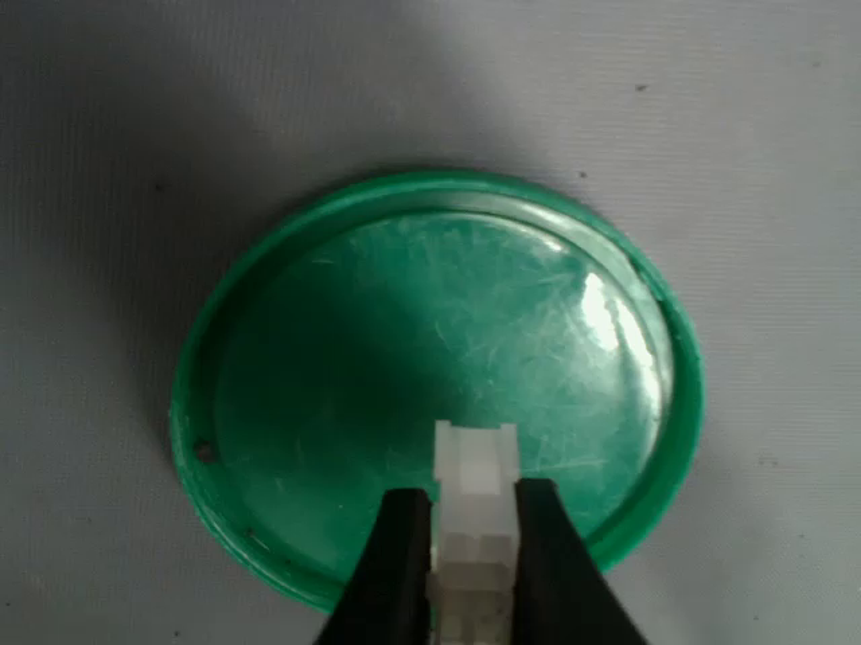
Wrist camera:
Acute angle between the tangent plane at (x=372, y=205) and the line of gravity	65°
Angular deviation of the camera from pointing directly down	28°
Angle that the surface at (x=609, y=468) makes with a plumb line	87°
